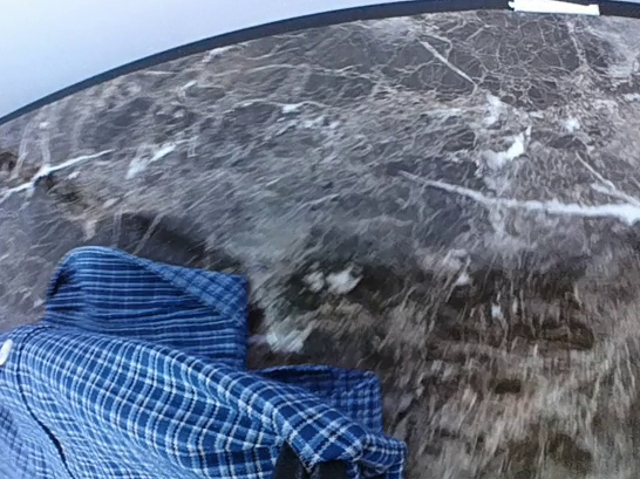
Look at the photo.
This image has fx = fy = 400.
Judging by eye, the spot at (570, 266) is 159 mm from the camera.
Seen from the camera, the spot at (209, 82) lies further off than the spot at (516, 472) by about 122 mm.
The spot at (383, 154) has a depth from the camera of 204 mm.
The spot at (552, 49) is at a depth of 188 mm.
Taking depth into account, the spot at (243, 295) and the spot at (552, 49) are 224 mm apart.
From where the picture was taken, the spot at (243, 295) is about 207 mm away.
The segment joining the spot at (516, 472) and the spot at (383, 154) has a length of 168 mm.
